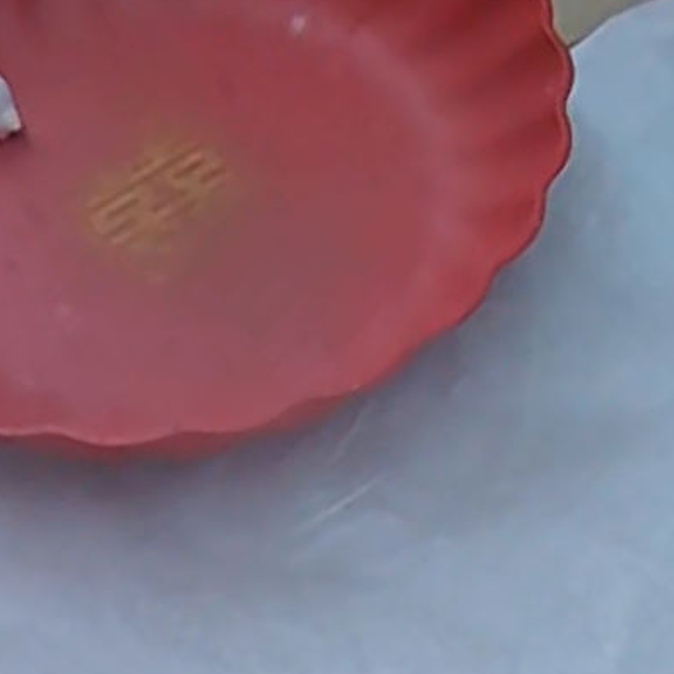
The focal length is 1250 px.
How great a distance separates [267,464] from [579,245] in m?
0.123

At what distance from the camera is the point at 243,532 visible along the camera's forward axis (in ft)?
1.129

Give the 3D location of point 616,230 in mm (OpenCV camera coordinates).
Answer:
(88, -33, 404)

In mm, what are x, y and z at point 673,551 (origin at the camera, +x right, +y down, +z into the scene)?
(89, 57, 333)

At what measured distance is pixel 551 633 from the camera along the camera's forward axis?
0.320 metres

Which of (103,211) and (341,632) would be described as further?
(103,211)

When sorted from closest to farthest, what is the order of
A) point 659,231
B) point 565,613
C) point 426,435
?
point 565,613
point 426,435
point 659,231

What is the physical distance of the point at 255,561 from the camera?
33.8cm

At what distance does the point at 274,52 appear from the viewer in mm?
461

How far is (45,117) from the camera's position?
1.464 feet

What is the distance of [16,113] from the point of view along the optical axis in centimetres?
43.3

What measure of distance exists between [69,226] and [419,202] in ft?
0.377

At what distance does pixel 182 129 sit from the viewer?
43.5 centimetres

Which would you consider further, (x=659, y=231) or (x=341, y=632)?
(x=659, y=231)

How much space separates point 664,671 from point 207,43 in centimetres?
27.0

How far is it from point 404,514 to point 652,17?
0.669ft

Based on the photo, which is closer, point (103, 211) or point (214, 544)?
point (214, 544)

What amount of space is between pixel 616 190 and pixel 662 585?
0.139m

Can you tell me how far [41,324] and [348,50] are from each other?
0.152 m

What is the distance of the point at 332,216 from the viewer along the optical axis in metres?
0.409

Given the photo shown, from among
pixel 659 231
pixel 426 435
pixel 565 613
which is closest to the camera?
pixel 565 613

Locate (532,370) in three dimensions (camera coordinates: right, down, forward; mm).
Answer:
(58, 10, 375)

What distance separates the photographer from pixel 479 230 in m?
0.381
